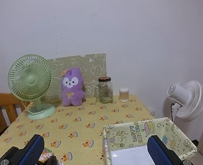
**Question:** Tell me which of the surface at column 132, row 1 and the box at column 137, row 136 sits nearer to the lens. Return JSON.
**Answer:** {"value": "box at column 137, row 136"}

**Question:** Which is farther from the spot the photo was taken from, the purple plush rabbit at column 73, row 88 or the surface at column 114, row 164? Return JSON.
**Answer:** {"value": "purple plush rabbit at column 73, row 88"}

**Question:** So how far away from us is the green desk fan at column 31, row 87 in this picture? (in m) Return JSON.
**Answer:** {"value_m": 0.493}

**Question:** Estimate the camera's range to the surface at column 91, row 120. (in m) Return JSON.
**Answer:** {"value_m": 0.537}

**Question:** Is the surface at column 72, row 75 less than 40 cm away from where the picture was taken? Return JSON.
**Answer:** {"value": false}

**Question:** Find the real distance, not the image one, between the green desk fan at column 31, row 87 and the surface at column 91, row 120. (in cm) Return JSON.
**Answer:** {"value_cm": 30.9}

